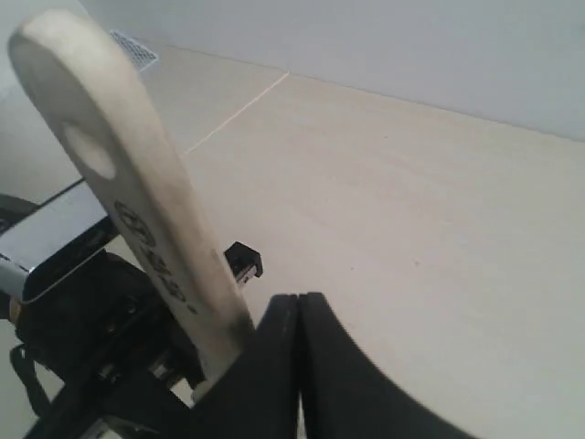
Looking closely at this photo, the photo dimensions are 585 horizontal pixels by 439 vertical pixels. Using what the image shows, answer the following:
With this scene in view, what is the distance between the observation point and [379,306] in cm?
40.5

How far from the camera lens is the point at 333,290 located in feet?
1.437

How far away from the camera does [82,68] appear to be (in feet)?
0.245

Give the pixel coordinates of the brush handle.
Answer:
[137, 202]

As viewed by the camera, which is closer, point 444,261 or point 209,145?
point 444,261

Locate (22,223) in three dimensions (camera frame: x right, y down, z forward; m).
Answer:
(-0.121, 0.009, 0.205)

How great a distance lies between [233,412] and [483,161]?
18.54 inches

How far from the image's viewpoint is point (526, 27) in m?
0.405

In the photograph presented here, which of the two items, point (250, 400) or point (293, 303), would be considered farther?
point (293, 303)

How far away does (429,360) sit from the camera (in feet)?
1.162

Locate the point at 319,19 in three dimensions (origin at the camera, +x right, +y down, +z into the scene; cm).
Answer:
(4.0, -25.8, 63.9)

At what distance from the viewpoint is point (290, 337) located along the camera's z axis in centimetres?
9.4

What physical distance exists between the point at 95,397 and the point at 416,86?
501mm

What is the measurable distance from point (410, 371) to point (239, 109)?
1.855ft

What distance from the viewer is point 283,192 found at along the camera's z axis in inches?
22.77

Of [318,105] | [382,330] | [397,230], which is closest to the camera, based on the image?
[382,330]

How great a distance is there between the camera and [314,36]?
67.8cm

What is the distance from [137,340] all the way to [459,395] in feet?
0.764
